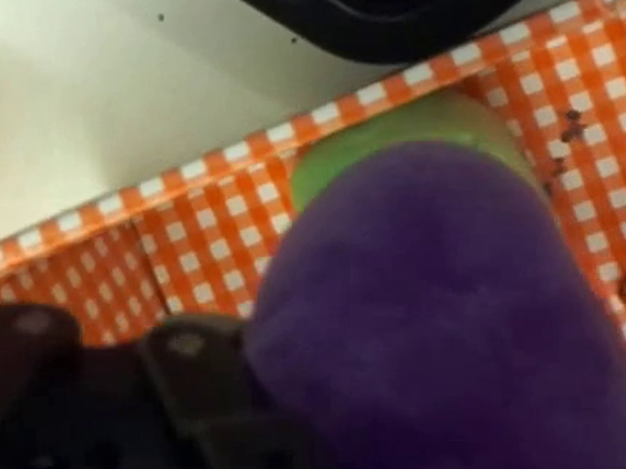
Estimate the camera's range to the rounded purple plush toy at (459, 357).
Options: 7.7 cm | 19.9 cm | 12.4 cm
12.4 cm

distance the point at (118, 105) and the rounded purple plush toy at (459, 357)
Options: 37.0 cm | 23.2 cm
23.2 cm

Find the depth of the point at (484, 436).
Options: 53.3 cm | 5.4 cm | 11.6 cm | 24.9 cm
11.6 cm

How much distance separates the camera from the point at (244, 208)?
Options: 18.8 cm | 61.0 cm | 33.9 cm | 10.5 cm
33.9 cm

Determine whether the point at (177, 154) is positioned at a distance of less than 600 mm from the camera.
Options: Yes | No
Yes

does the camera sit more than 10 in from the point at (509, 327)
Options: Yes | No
No

